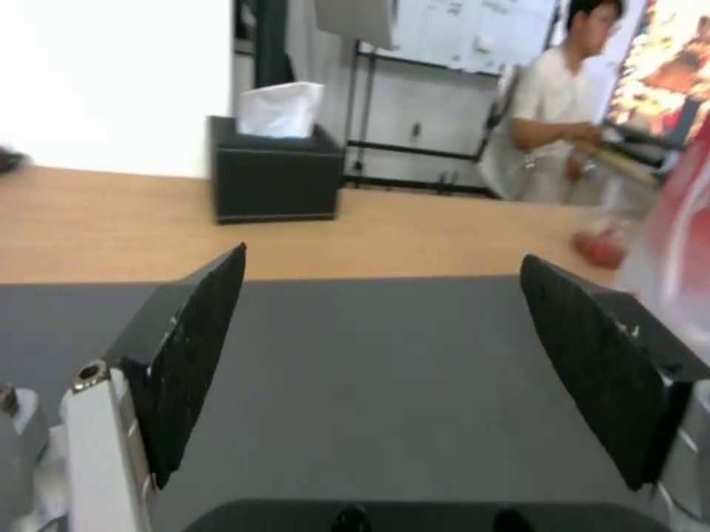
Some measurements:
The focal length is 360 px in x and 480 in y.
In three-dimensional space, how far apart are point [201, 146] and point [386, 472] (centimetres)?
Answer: 53.8 centimetres
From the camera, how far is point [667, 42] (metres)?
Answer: 1.284 metres
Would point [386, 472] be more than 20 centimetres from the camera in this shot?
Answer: Yes
